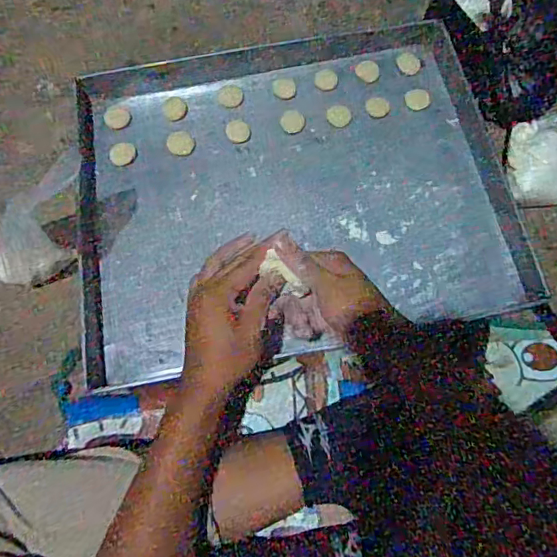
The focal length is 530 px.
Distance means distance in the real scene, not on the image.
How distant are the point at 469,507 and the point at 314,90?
0.536 meters

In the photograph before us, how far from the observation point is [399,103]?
2.341 feet

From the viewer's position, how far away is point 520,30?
27.22 inches

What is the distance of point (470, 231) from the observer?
0.655 meters

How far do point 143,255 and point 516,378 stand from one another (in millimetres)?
463

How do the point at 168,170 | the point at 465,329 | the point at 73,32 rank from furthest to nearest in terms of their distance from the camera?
the point at 73,32 → the point at 168,170 → the point at 465,329

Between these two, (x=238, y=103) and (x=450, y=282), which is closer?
(x=450, y=282)

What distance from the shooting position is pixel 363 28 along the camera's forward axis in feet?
2.464

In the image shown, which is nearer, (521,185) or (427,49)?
(521,185)

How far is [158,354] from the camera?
0.627 meters

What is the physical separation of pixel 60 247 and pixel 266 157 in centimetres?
28.1

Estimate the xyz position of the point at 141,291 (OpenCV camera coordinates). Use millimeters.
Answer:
(-165, 11, 644)

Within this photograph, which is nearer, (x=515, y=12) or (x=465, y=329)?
(x=465, y=329)

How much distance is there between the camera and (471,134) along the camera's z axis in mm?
685

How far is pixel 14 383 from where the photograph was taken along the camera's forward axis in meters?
0.614

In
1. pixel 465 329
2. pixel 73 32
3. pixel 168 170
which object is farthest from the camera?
pixel 73 32

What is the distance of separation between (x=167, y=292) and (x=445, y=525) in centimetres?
38.2

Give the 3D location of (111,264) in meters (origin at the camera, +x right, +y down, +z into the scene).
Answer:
(-0.202, -0.022, 0.643)

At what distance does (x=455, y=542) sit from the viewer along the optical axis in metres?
0.493

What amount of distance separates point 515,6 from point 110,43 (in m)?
0.594

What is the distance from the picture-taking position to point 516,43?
2.276 feet

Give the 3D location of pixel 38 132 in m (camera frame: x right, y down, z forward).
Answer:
(-0.332, -0.206, 0.721)

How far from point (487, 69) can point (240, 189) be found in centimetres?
38.1
